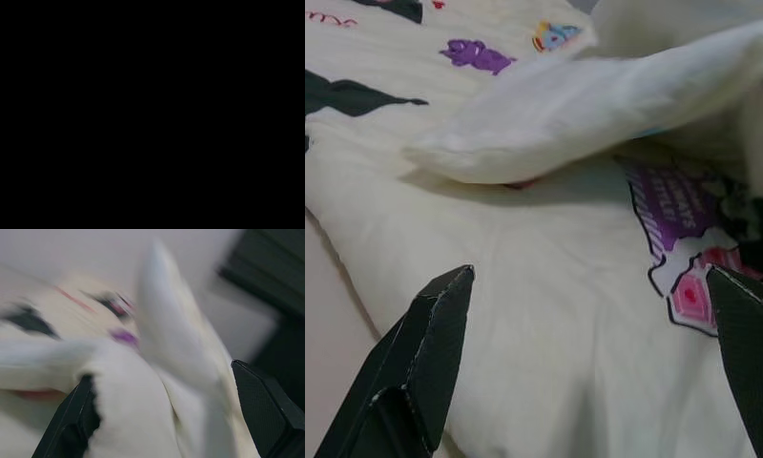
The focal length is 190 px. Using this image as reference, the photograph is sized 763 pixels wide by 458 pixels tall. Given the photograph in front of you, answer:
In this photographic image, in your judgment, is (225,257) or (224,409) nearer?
(224,409)

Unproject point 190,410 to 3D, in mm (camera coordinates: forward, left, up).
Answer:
(102, -20, -37)

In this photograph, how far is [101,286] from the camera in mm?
827

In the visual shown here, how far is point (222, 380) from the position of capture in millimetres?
109

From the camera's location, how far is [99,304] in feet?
2.30

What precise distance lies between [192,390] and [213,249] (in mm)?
881

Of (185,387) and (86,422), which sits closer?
(86,422)

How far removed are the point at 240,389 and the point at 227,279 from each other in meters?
0.91

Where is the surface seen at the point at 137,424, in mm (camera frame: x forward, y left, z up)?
(79, 6, -35)

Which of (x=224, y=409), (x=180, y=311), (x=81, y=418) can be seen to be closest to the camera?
(x=81, y=418)

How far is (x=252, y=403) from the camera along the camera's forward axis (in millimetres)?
87

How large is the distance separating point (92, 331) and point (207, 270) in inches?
25.12

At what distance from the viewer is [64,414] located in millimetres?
68

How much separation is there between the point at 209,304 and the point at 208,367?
875 millimetres

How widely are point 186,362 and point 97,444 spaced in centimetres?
6.6

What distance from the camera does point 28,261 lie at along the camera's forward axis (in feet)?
2.63

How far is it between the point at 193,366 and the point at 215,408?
0.03m

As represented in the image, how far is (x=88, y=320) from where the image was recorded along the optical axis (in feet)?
1.68

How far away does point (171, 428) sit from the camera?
3.65 inches

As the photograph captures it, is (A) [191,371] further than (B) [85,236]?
No

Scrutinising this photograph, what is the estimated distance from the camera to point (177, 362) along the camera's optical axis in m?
0.12

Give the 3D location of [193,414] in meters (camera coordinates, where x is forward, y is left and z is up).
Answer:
(0.101, -0.021, -0.039)

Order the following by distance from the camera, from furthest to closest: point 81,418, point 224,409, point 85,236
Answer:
point 85,236, point 224,409, point 81,418
